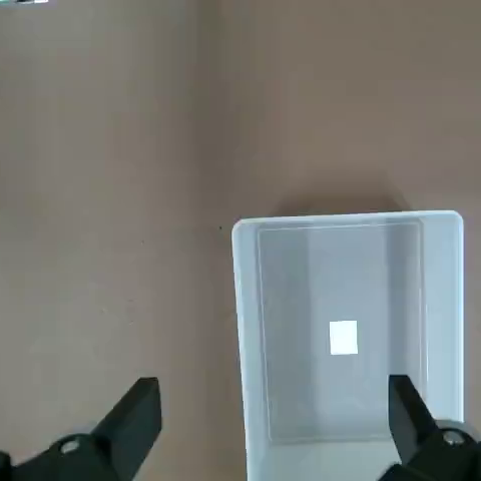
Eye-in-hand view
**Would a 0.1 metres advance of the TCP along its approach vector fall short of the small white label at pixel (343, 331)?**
yes

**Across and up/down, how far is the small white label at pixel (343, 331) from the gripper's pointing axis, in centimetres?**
In the end effector's frame, pointing the fingers straight at the small white label at pixel (343, 331) calls for a shift of 6.5 centimetres right and 10.3 centimetres down.

